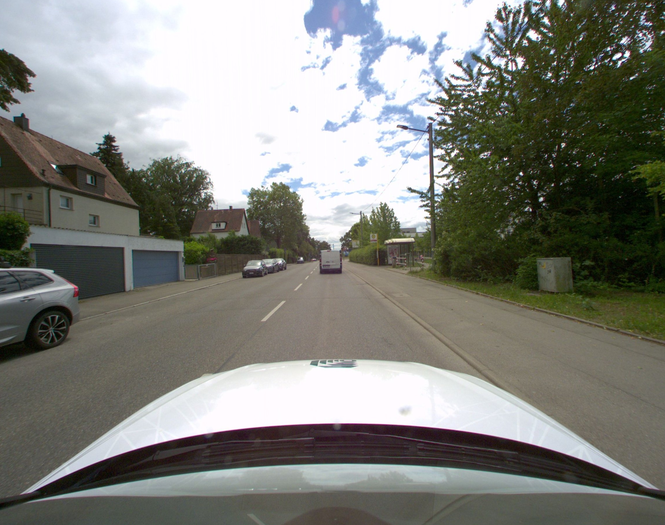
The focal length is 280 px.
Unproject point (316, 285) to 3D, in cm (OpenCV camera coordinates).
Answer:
(-79, 113, 1419)

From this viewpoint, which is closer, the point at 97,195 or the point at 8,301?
the point at 8,301

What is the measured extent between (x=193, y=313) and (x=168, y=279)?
13.4 m

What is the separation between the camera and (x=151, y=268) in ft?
58.2

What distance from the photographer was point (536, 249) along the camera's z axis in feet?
35.7

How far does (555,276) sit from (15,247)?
17.7m

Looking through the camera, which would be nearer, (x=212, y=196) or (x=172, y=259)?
(x=172, y=259)

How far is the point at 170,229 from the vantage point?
43.3 m

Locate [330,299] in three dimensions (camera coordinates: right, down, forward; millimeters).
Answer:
(-80, 1236, 9666)

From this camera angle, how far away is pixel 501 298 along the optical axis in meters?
8.28

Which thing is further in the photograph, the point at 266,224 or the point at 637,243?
the point at 266,224

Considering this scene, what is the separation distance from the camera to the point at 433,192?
16858mm

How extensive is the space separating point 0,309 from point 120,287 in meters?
11.5

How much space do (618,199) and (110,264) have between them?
2209cm

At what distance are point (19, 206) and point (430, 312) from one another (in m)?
25.7

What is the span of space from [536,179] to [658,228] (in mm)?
3525

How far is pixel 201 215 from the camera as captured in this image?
5622cm

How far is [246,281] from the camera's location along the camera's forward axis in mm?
20198

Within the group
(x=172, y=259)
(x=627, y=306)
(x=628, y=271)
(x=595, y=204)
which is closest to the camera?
(x=627, y=306)

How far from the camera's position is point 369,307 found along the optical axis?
26.6 ft

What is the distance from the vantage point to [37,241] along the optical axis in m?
10.3

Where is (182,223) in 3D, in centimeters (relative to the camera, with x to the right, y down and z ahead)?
(-3339, -860, 6208)

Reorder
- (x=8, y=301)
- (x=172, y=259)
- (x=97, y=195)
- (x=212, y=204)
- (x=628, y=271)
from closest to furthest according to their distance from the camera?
1. (x=8, y=301)
2. (x=628, y=271)
3. (x=172, y=259)
4. (x=97, y=195)
5. (x=212, y=204)
